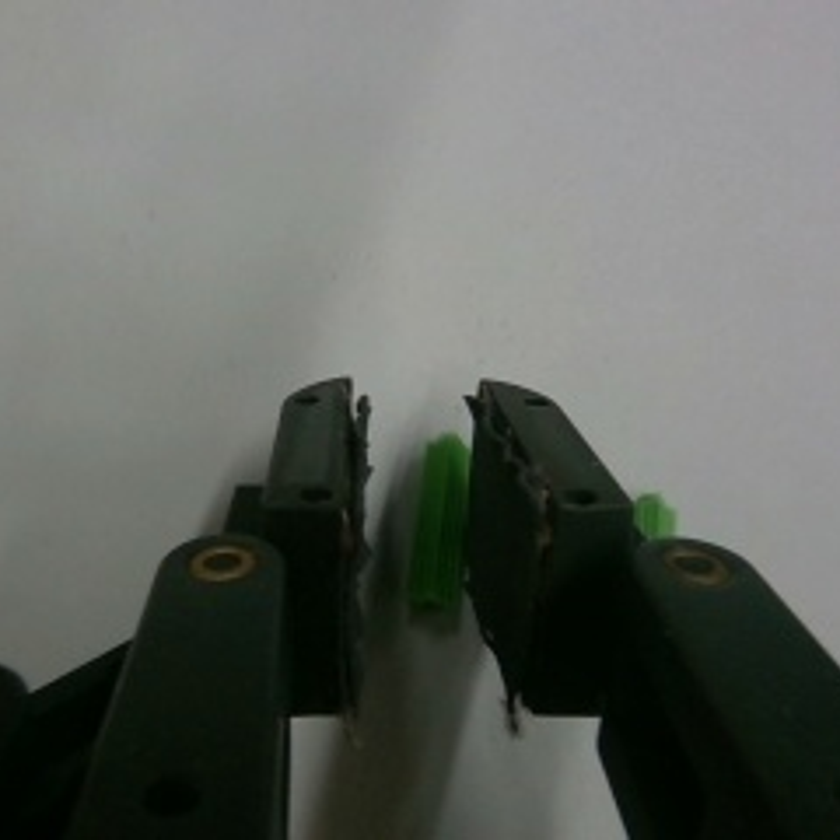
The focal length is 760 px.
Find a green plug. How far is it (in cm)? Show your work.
Pixel: (439, 523)
Edge pixels: (433, 612), (447, 434)
Apparent span = sqrt((447 - 433)^2 + (612 - 434)^2) = 179 px
Real span ≈ 2.6 cm
Depth = focal length * real span / apparent span = 760 * 2.6 / 179 = 11.0 cm
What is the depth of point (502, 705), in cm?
10.2
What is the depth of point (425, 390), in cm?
12.1
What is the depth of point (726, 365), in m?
0.126
